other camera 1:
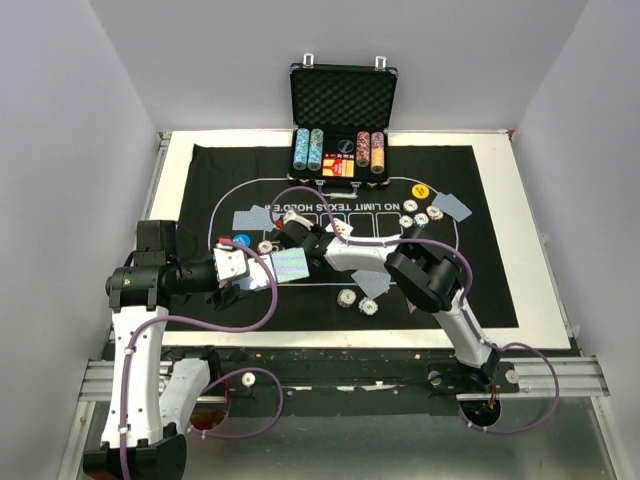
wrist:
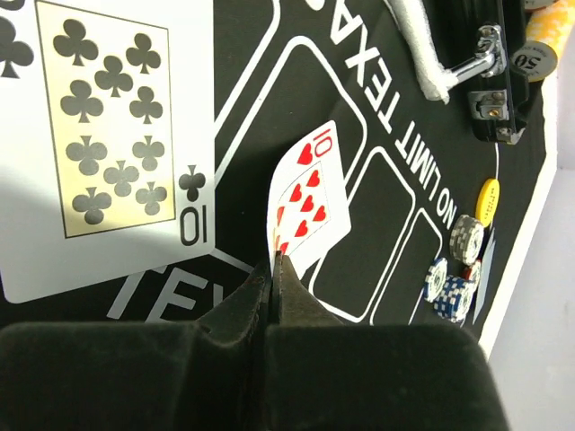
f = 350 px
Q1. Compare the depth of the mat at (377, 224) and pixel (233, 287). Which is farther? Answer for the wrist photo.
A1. mat at (377, 224)

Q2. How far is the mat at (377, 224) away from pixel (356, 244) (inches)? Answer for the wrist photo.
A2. 0.9

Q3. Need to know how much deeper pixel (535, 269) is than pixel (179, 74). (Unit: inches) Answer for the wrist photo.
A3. 19.4

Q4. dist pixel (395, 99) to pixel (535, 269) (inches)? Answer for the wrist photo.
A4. 22.2

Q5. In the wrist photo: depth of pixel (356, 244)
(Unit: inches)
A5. 8.0

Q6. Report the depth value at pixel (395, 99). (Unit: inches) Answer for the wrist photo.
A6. 7.8

